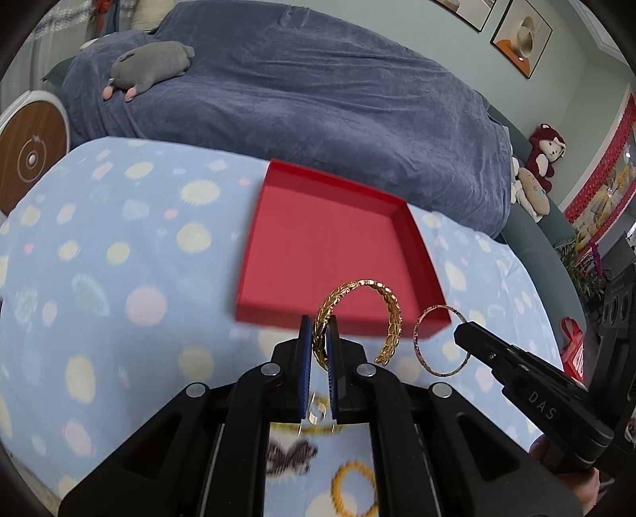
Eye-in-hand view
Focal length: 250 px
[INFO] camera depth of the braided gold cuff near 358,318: 22cm.
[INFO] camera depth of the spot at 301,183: 38cm.
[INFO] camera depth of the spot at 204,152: 39cm.
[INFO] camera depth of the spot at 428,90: 102cm.
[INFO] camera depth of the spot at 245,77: 88cm.
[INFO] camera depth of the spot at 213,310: 23cm.
